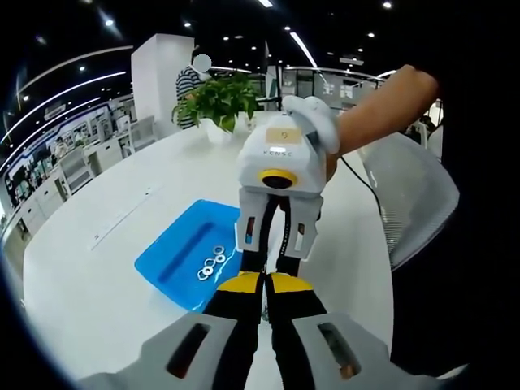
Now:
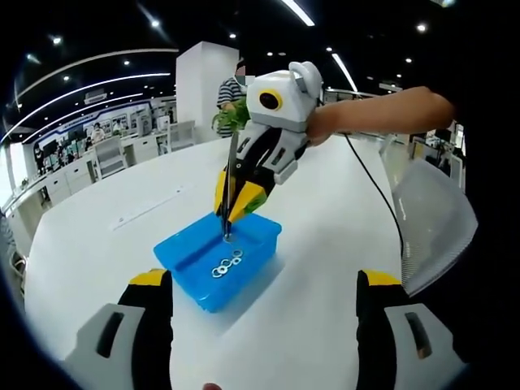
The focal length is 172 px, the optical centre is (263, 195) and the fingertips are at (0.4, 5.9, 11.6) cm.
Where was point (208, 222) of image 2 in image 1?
[183, 221]
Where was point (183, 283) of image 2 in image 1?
[170, 294]
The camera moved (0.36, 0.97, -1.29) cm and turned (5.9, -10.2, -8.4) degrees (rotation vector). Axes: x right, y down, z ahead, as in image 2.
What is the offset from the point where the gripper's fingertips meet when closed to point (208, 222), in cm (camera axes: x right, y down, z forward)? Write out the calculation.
Same point in image 1: (183, 221)
Lens distortion: small
Corrected for the turn = (183, 221) rotated by (-5.9, 10.2, 8.4) degrees = (213, 228)
Parallax in y = 228 − 222 = 6 px, too small to triangulate
Estimated depth ≈ 28.7 cm
Right of the camera ≈ -9.6 cm
Down from the camera ≈ 4.7 cm
From the fingertips = (right, down, depth) − fingertips = (-9.6, 4.7, 28.7) − (0.4, 5.9, 11.6) = (-10.0, -1.2, 17.1) cm
Between the fingers? no
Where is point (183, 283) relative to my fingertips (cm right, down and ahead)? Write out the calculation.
Same point in image 1: (170, 294)
Lens distortion: too large to triangulate
Estimated depth ≈ 16.3 cm
Right of the camera ≈ -9.2 cm
Down from the camera ≈ 10.1 cm
From the fingertips = (right, down, depth) − fingertips = (-9.2, 10.1, 16.3) − (0.4, 5.9, 11.6) = (-9.6, 4.2, 4.7) cm
Between the fingers? no
